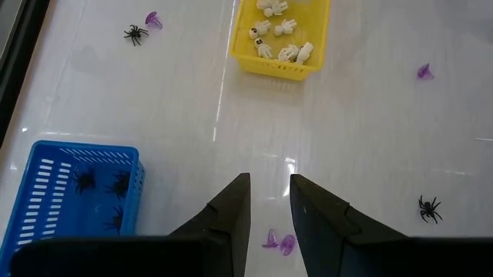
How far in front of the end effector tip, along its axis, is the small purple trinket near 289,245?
Around 140 millimeters forward.

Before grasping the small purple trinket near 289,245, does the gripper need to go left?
No

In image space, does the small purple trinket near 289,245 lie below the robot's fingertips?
Yes.

